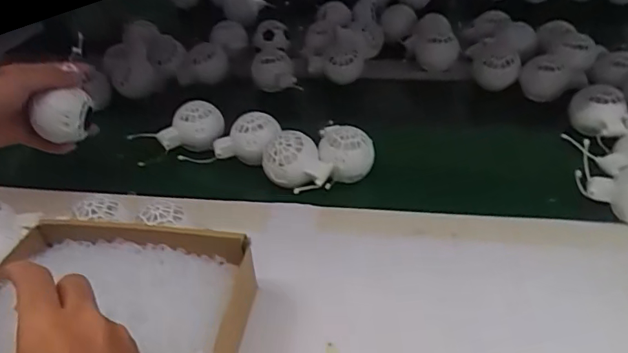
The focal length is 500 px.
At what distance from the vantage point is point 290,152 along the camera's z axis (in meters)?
0.54

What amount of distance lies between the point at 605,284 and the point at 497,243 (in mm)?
90

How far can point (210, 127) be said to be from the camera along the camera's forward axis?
0.61 metres

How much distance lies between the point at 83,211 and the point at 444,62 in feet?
1.73

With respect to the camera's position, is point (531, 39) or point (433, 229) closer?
point (433, 229)

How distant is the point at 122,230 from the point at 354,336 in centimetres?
22.1

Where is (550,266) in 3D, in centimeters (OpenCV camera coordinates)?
(20.5, 7.8, 43.1)

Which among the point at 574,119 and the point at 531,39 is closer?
the point at 574,119

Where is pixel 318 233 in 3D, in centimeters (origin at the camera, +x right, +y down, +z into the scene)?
(0.4, 5.7, 50.5)

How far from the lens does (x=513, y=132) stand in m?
0.67

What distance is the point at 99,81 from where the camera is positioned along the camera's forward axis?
72.2cm

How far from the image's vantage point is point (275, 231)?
19.94 inches

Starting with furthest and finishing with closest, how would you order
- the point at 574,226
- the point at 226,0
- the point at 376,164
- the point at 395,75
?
the point at 226,0
the point at 395,75
the point at 376,164
the point at 574,226

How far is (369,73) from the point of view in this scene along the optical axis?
0.73 meters

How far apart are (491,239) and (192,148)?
36.6 cm

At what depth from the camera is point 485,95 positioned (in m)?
0.71

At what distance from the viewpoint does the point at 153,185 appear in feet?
2.00

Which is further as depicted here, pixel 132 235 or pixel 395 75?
pixel 395 75

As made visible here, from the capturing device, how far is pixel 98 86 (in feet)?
2.35

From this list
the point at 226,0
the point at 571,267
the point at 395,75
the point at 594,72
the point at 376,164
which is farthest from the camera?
the point at 226,0

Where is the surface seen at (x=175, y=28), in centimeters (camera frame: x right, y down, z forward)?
(-28.9, -30.9, 104.1)

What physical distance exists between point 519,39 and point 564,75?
8.8 centimetres

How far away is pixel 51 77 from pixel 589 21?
0.79 m
